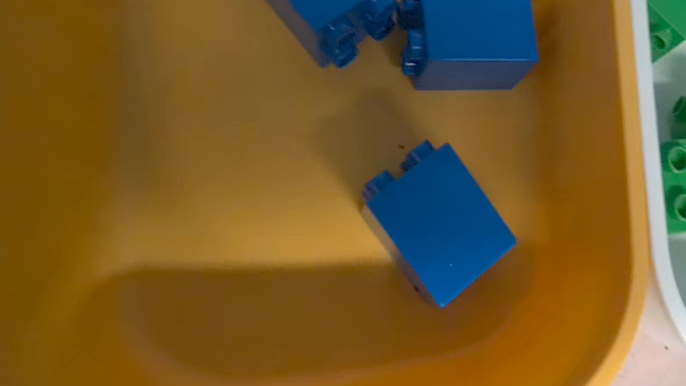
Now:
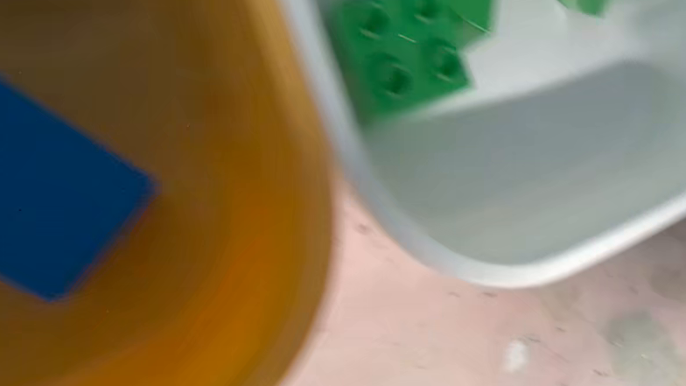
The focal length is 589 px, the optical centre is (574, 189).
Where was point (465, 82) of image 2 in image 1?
out of view
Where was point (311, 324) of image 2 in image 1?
[612, 372]
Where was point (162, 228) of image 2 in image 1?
[492, 273]
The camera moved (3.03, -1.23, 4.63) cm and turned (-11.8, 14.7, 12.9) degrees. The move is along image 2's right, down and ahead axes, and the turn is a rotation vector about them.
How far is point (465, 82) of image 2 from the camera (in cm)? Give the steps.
Same point in image 1: out of view, so can't triangulate
Estimated depth ≈ 17.7 cm
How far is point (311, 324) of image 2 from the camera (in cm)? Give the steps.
Same point in image 1: (612, 372)
Lens distortion: small, but non-square pixels can throw off triangulation
Estimated depth ≈ 12.7 cm
